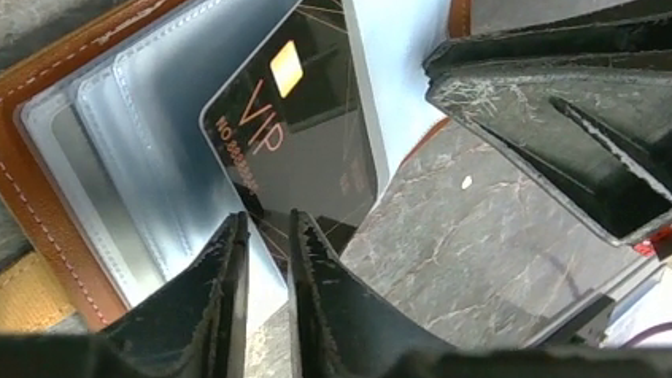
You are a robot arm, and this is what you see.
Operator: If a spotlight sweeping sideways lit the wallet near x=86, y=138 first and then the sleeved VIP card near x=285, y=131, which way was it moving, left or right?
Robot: right
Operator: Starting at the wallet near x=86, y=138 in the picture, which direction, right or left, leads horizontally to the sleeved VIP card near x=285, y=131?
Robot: right
